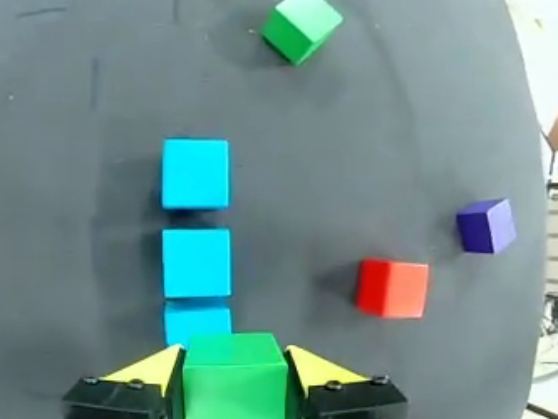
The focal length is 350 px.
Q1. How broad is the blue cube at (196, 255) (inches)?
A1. 1.2 in

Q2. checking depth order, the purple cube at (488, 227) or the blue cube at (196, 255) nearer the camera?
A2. Should be the blue cube.

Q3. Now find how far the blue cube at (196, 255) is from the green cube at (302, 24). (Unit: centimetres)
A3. Looks like 13.3 cm.

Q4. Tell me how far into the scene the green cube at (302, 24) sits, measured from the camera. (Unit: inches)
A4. 6.6 in, roughly.

